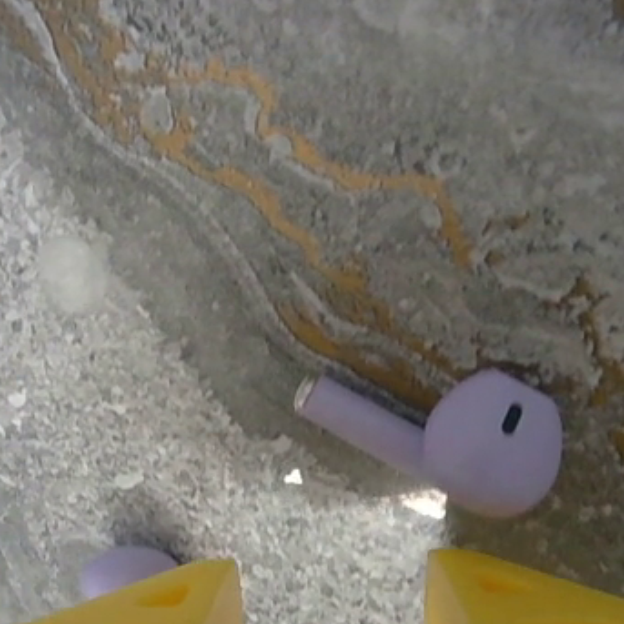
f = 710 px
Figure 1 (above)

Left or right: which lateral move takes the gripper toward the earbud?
left
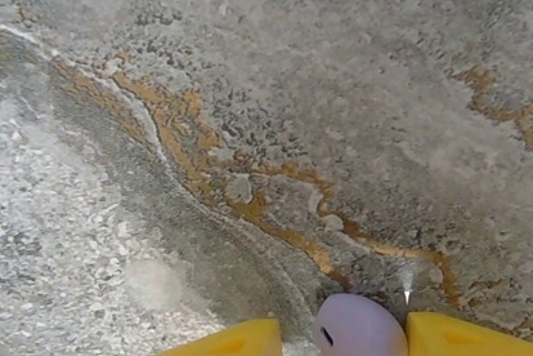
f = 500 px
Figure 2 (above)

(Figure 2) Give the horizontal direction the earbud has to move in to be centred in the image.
left
